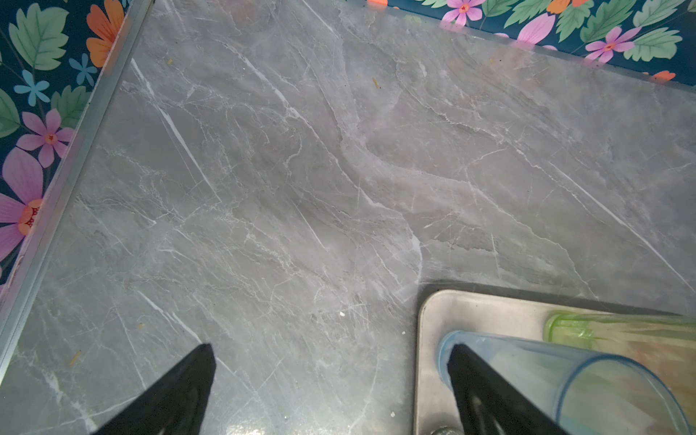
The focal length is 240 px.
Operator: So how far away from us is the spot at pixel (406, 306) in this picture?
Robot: approximately 27.2cm
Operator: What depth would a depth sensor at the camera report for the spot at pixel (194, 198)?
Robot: approximately 27.2cm
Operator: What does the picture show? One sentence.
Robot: A gripper's view of a grey marbled surface with two translucent tumblers lying on a metal tray in the lower right corner.
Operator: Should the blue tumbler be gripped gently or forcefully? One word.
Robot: Gently
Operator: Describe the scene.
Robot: A grey marble-patterned surface fills most of the view, with dark floral-patterned material along the left and top edges. At the lower right, a pale blue and a green translucent tumbler lie on a metal tray. Two dark gripper fingers reach in from the bottom.
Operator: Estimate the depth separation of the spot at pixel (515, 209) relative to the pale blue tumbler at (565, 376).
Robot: approximately 18.1cm
